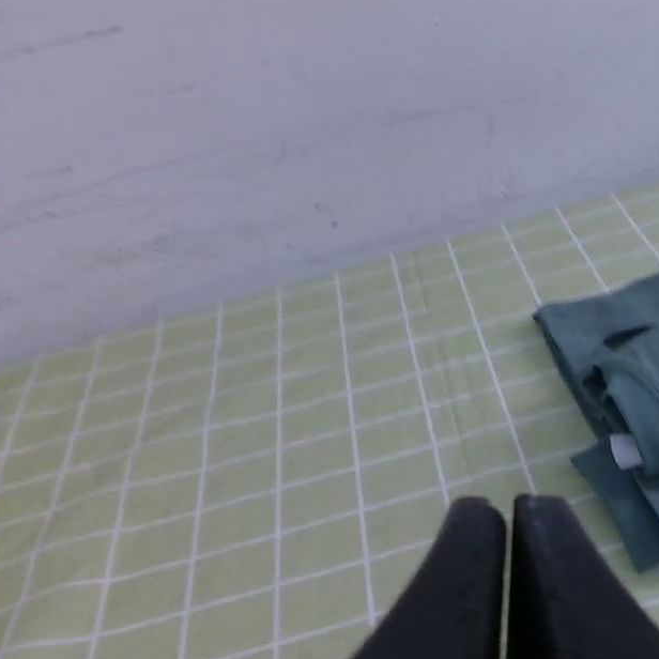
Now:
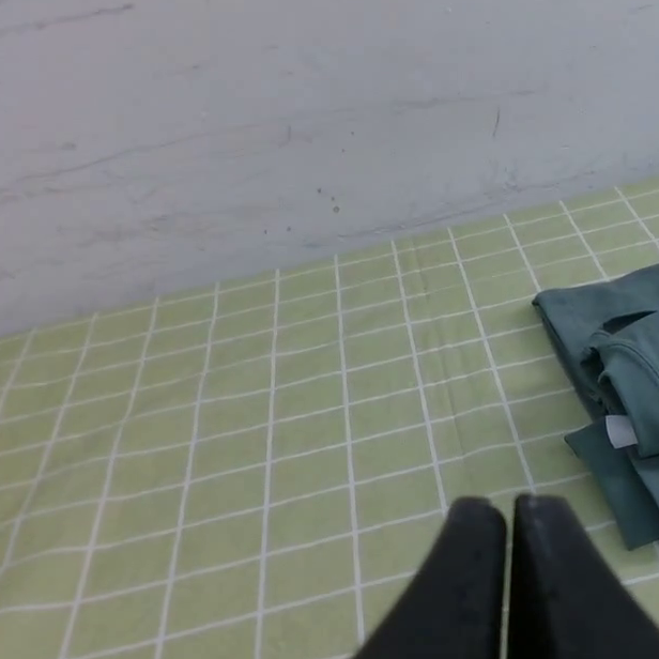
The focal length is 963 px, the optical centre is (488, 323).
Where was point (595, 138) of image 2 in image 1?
[590, 145]
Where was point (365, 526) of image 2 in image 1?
[376, 553]
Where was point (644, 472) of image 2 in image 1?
[650, 493]
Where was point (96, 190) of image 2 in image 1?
[95, 216]
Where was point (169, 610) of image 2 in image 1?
[187, 643]
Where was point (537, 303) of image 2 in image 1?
[538, 317]
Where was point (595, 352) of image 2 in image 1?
[597, 370]
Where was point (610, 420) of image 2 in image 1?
[614, 440]
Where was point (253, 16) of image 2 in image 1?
[245, 38]
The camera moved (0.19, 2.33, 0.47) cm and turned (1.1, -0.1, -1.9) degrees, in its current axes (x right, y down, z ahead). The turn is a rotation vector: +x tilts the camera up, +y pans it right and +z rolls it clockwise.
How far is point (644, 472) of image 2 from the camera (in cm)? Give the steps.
Same point in image 1: (650, 493)
Lens distortion: small
With the camera's turn undone = (650, 493) rotated by (-1.1, 0.1, 1.9) degrees = (646, 518)
Disparity in y = 518 - 472 = 46 px
Pixels from centre = 518 - 323 = 195 px
Depth = (focal length · move down - pixels from centre · move ahead) / disparity = (963 · 2.33 - 195 · 0.47) / 46 = (2243.79 - 91.65) / 46 = 2152.14 / 46 = 46.8 cm
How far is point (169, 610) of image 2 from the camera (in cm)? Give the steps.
Same point in image 1: (187, 643)
Lens distortion: small
With the camera's turn undone = (187, 643) rotated by (-1.1, 0.1, 1.9) degrees = (176, 653)
Disparity in y = 653 - 610 = 43 px
Pixels from centre = 653 - 323 = 330 px
Depth = (focal length · move down - pixels from centre · move ahead) / disparity = (963 · 2.33 - 330 · 0.47) / 43 = (2243.79 - 155.1) / 43 = 2088.69 / 43 = 48.6 cm
